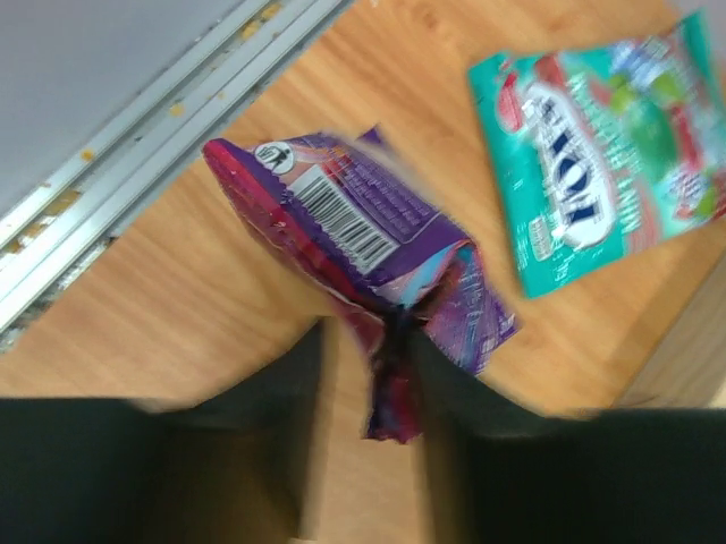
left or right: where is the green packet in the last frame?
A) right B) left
A
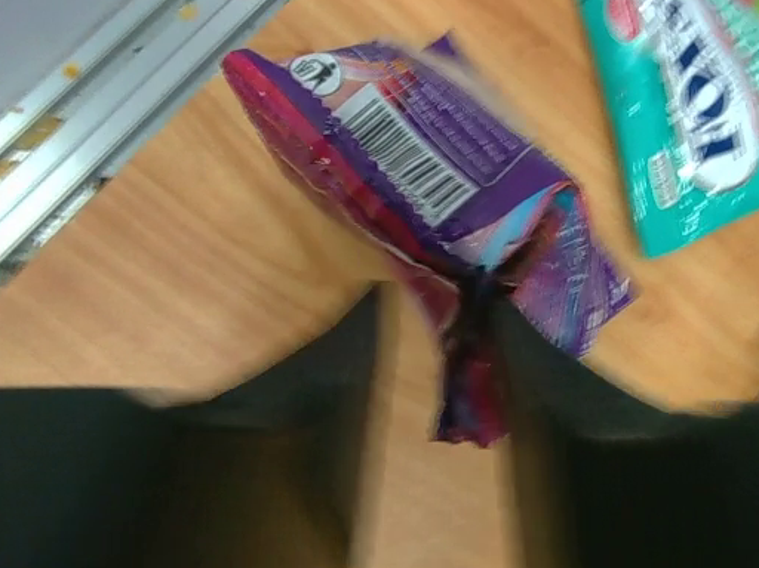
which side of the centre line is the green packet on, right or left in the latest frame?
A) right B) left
A
